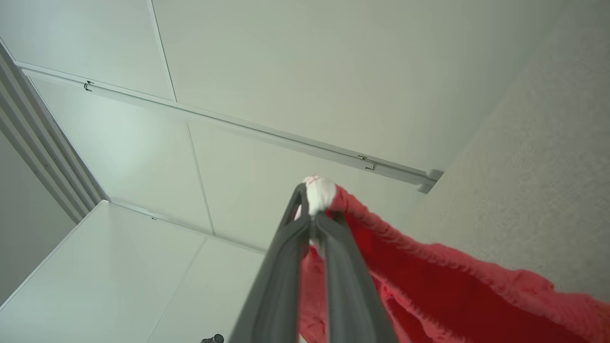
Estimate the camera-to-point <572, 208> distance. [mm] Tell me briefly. 205 mm, roughly.
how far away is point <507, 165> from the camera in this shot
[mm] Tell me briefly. It's 294 mm away.
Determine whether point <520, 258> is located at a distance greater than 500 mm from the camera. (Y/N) N
